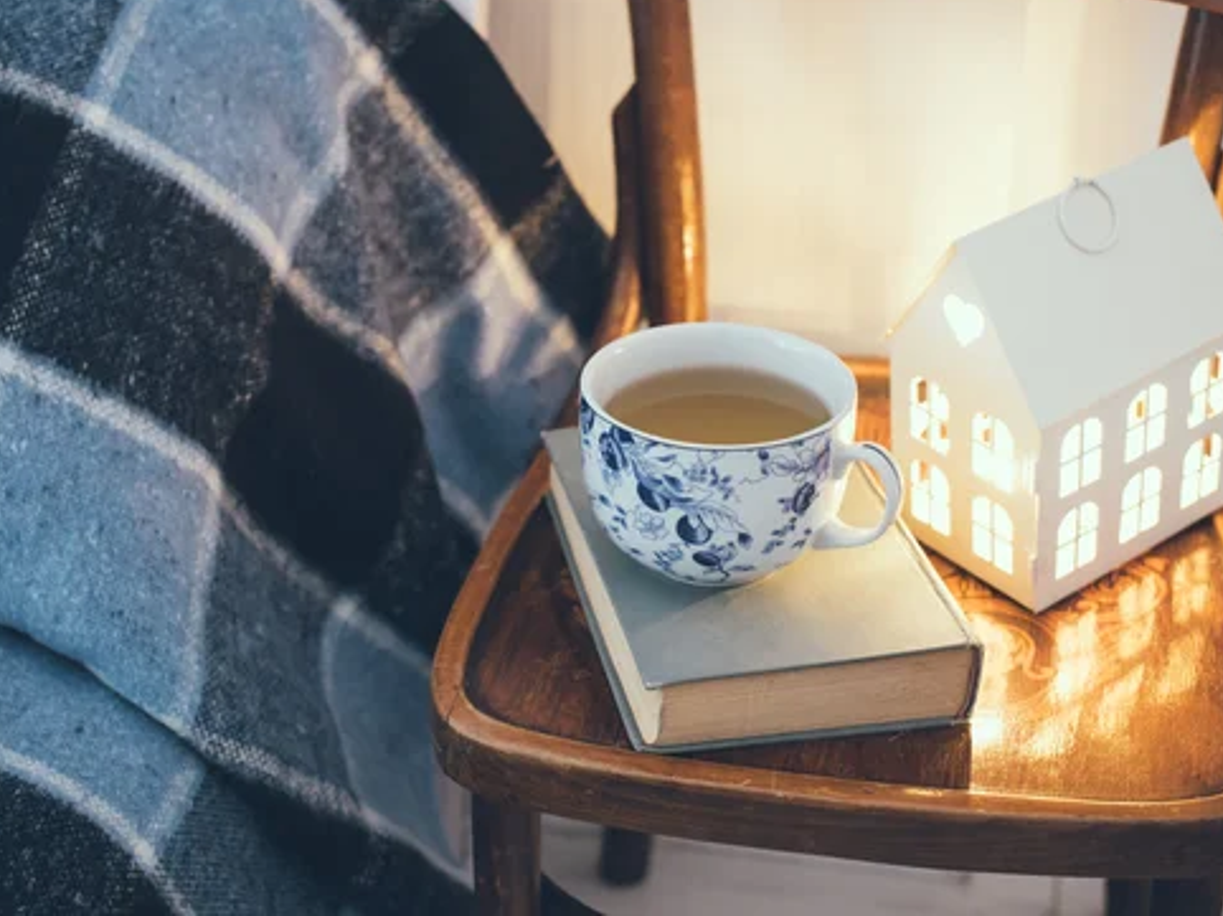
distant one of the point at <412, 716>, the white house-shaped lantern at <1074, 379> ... the point at <412, 716>
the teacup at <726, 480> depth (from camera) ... 80.5 centimeters
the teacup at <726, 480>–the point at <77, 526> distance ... 24.7 centimeters
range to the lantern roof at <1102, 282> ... 87.0 centimeters
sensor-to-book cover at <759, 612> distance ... 82.7 centimeters
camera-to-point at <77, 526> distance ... 86.6 centimeters
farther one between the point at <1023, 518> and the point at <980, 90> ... the point at <980, 90>
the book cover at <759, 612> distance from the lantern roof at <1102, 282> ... 18.3 centimeters
